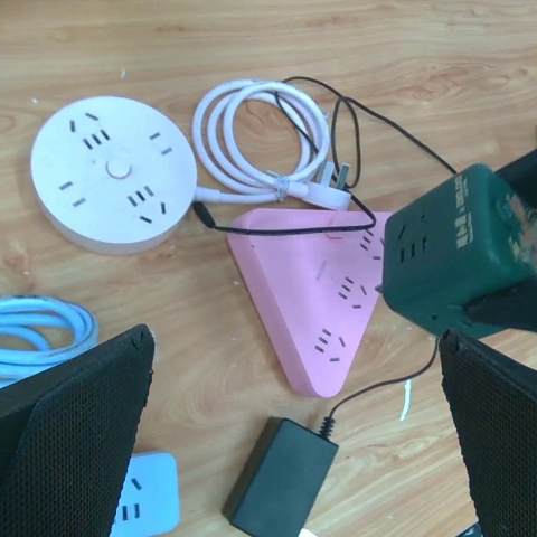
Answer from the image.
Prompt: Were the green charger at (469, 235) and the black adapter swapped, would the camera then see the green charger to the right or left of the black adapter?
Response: left

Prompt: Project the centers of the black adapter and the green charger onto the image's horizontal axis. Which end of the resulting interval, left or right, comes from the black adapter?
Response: left

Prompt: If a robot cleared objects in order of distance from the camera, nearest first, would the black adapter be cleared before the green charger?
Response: no

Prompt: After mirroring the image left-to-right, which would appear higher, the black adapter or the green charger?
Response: the green charger

